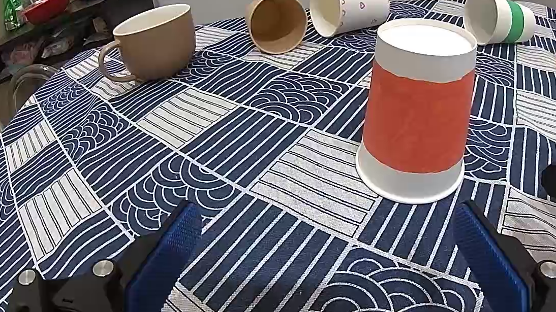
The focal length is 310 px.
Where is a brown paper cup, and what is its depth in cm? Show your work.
Pixel: (276, 30)
Edge pixels: (249, 33), (306, 14)
Size in pixels = sqrt((306 - 249)**2 + (33 - 14)**2) = 60 px
True size ~ 7.1 cm
Distance from the camera = focal length * true size / size in pixels = 310 * 7.1 / 60 = 36.7 cm
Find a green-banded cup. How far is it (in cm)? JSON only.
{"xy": [499, 24], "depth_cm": 32.6}
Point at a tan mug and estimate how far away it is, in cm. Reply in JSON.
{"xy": [156, 49], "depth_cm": 29.2}
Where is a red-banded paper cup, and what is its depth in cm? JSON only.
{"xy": [415, 115], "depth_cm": 14.8}
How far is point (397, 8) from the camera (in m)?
0.49
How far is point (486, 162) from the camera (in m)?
0.19
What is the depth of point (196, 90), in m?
0.30
